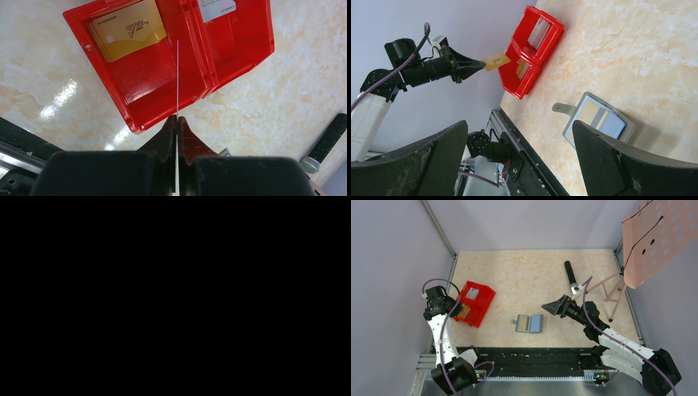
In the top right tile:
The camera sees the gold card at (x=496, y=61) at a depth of 54 cm.
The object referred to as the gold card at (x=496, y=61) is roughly 8 cm long.
